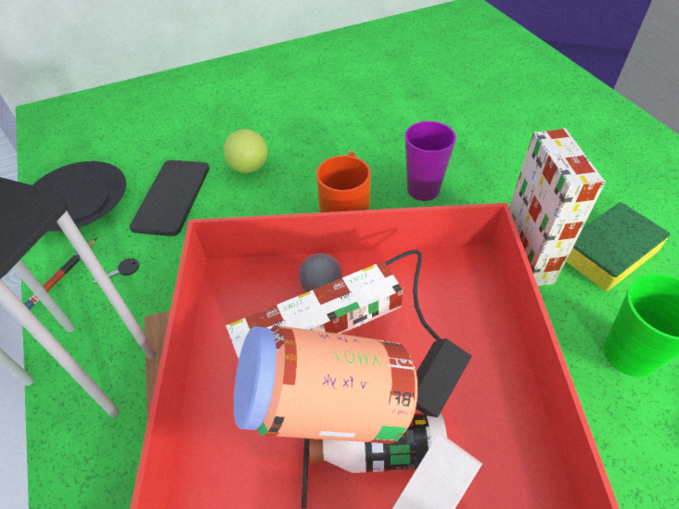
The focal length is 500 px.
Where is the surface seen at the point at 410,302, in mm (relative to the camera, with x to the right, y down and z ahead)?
(88, 60, 629)

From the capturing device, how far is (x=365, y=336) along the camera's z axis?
60.0 centimetres

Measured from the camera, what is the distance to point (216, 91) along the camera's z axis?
3.125ft

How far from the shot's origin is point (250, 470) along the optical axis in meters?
0.505

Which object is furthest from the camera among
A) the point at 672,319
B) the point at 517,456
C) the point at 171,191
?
the point at 171,191

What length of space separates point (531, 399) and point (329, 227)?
1.010 feet

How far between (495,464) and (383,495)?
117 mm

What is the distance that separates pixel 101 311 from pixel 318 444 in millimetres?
340

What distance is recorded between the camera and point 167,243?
2.326ft

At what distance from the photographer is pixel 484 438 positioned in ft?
1.703

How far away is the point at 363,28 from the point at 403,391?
35.63 inches

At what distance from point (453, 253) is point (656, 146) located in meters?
0.417

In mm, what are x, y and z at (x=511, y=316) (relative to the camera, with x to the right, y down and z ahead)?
(208, 75, 611)

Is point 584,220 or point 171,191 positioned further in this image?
point 171,191

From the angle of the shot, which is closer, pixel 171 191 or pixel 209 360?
pixel 209 360

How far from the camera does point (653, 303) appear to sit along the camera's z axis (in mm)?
551

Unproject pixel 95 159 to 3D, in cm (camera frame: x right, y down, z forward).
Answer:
(-40.4, -15.8, 83.4)

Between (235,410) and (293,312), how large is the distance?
5.28 inches

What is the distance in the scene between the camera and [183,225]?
72.8 cm

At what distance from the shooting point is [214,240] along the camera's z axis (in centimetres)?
65.6

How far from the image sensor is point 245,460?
51.2cm

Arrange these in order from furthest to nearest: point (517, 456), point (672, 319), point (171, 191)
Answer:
point (171, 191)
point (672, 319)
point (517, 456)

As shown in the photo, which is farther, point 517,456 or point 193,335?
point 193,335
